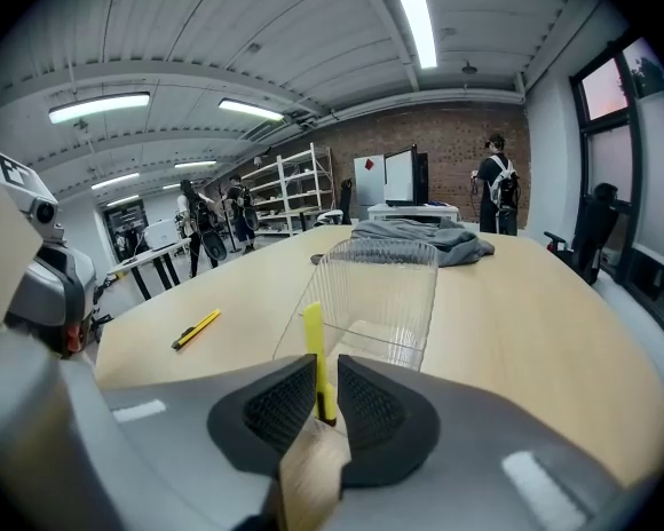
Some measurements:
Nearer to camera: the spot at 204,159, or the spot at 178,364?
spot at 178,364

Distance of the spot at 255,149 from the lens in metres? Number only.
4.49

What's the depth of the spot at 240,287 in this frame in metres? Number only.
0.37

